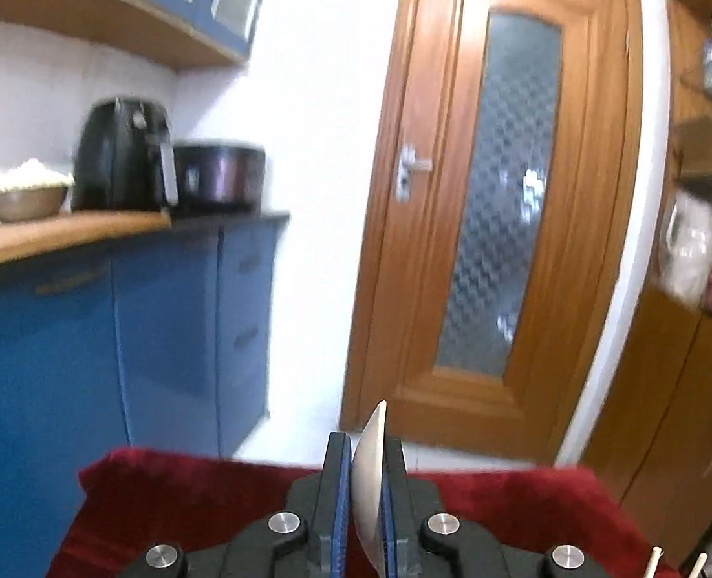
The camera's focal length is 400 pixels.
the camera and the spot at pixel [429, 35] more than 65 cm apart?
yes
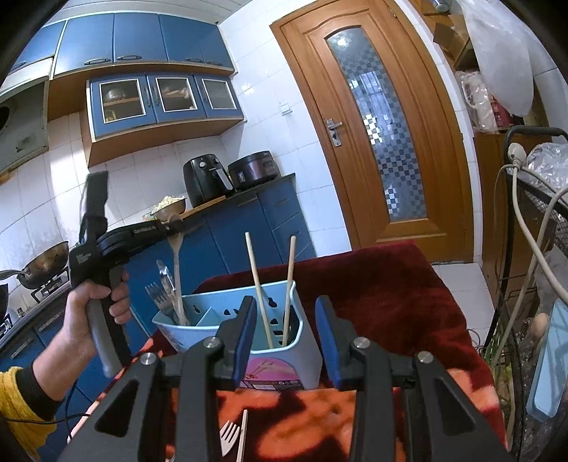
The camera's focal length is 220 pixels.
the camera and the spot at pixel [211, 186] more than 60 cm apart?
yes
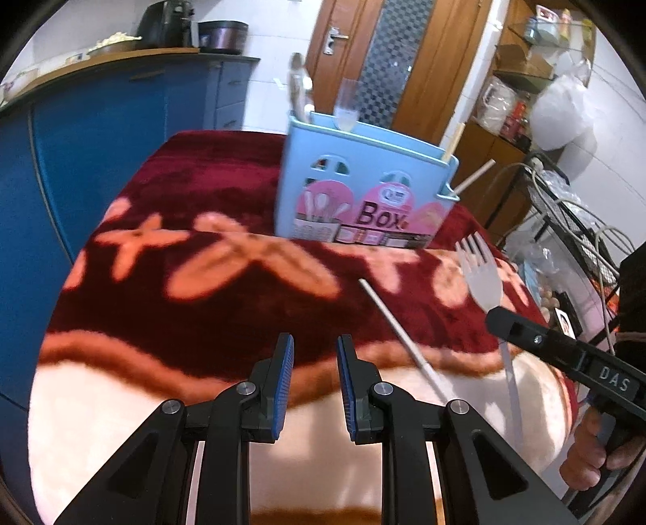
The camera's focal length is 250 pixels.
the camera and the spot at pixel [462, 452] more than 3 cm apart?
yes
